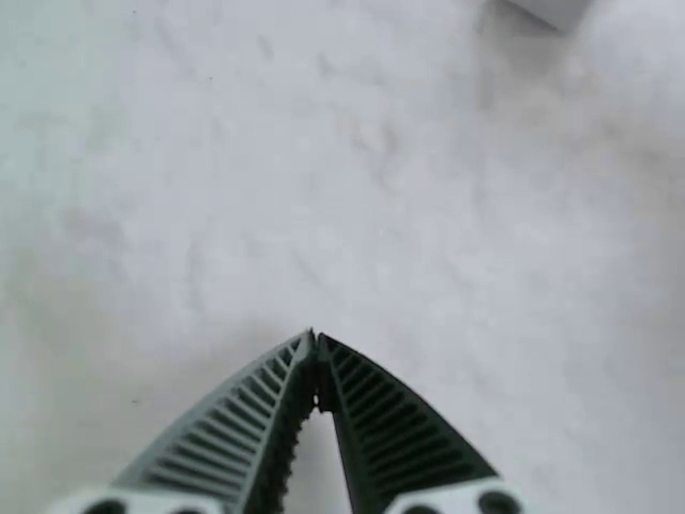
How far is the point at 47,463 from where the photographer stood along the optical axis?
144mm

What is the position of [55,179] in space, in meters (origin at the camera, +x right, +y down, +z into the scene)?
(-0.094, -0.025, 0.159)

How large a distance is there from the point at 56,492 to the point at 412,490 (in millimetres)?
118

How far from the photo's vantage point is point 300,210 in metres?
0.14

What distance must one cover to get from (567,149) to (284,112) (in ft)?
0.28

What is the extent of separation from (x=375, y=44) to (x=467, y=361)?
99 millimetres

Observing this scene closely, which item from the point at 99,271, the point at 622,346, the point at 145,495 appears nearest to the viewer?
the point at 145,495

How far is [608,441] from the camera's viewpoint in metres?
0.12

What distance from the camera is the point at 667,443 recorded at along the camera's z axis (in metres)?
0.12

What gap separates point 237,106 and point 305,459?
0.11 m

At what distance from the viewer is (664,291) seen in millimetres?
128

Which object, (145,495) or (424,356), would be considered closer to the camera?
(145,495)

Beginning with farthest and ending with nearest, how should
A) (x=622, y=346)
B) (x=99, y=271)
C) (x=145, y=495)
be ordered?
(x=99, y=271) → (x=622, y=346) → (x=145, y=495)

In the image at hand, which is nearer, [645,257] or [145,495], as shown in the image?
[145,495]

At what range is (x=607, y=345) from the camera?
0.420ft

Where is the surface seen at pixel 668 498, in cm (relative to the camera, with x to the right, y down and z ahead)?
(8.2, 6.1, 12.0)

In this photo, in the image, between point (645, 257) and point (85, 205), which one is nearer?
point (645, 257)

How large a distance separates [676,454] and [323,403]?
0.09 m

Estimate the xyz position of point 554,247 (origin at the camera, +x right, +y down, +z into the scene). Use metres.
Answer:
(0.058, -0.002, 0.133)

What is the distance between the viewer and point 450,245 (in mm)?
137

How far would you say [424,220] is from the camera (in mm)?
140

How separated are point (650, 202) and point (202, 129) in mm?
132

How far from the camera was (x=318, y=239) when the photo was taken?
0.469ft
